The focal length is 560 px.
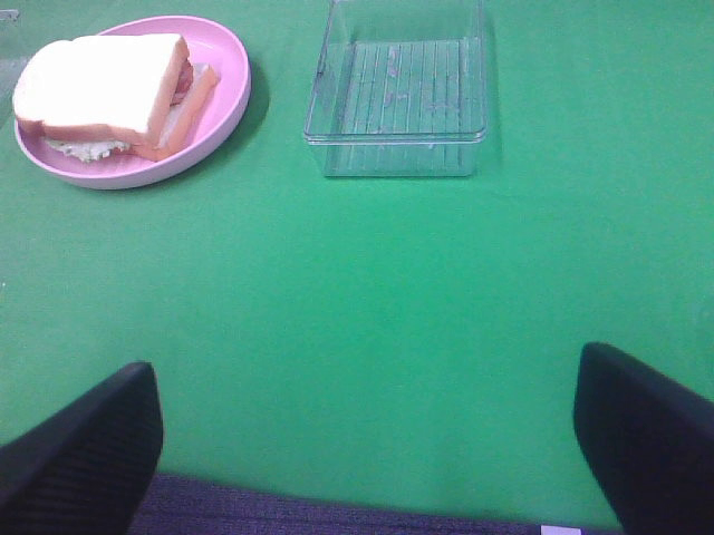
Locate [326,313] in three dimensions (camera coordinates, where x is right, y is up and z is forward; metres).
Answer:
(-0.020, -0.044, 0.369)

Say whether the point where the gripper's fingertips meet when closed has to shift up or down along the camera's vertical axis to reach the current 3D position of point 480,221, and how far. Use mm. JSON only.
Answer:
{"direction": "up", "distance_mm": 50}

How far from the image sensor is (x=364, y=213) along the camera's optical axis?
412 millimetres

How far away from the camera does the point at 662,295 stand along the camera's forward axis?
0.347m

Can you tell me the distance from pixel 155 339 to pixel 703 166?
39.7 centimetres

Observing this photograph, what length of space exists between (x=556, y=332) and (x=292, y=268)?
178 mm

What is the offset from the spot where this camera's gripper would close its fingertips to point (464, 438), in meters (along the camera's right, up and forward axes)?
(0.060, -0.076, 0.194)

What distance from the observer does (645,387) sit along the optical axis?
98mm

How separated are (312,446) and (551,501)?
13.1 cm

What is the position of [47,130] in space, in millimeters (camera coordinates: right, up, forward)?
(-250, 95, 456)

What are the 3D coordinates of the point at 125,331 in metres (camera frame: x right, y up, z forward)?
(-0.156, -0.057, 0.380)

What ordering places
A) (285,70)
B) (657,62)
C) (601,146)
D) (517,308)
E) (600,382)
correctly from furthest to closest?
(285,70), (657,62), (601,146), (517,308), (600,382)

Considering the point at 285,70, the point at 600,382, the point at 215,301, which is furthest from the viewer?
the point at 285,70

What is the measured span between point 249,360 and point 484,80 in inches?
11.36

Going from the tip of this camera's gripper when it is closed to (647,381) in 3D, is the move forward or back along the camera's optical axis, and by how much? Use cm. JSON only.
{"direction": "back", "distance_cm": 2.0}

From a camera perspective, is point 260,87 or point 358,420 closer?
point 358,420

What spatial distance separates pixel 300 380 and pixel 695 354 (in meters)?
0.231

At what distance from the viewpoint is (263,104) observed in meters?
0.492

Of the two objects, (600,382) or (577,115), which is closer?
(600,382)

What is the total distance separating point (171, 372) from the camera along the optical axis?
0.359 meters

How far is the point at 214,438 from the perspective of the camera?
33.2 cm

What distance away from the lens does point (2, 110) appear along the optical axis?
531 mm

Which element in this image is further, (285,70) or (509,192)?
(285,70)

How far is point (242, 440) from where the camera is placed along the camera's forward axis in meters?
0.329

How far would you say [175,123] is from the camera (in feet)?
1.517

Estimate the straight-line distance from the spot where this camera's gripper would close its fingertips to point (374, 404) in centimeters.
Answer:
22.0

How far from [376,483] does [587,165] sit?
0.267m
